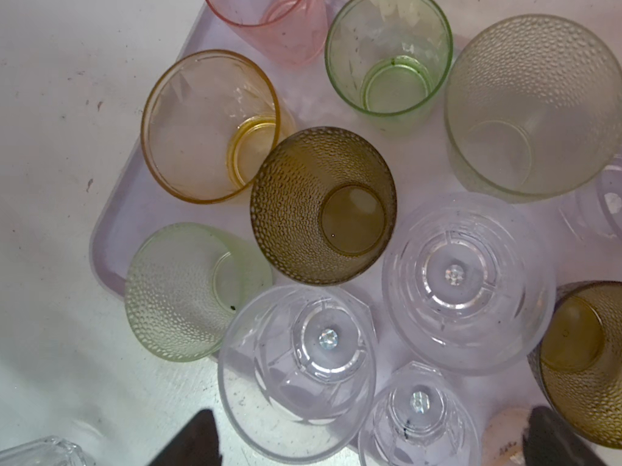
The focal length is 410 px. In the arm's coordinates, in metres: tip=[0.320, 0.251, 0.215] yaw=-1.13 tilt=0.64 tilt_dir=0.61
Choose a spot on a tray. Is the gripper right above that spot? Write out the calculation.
Tray: at (140, 210)
Where the gripper would land: (407, 324)
Offset right in the picture ≈ -0.216 m
Offset up in the picture ≈ 0.079 m
Picture right, in the arm's axes = (cos(yaw), sin(yaw)) = (cos(-1.13), sin(-1.13)) = (0.427, -0.904)
Picture up, in the arm's axes = (-sin(yaw), cos(yaw)) = (0.904, 0.427)
Move = offset right × picture right + offset up × picture up = -0.216 × (0.427, -0.904) + 0.079 × (0.904, 0.427) = (-0.021, 0.229) m
Target = tip + move = (0.320, 0.251) + (-0.021, 0.229) = (0.299, 0.480) m
Distance to move = √((-0.021)² + 0.229²) = 0.230 m
Lined up (within 0.02 m)? 0.230 ≥ 0.02, so no
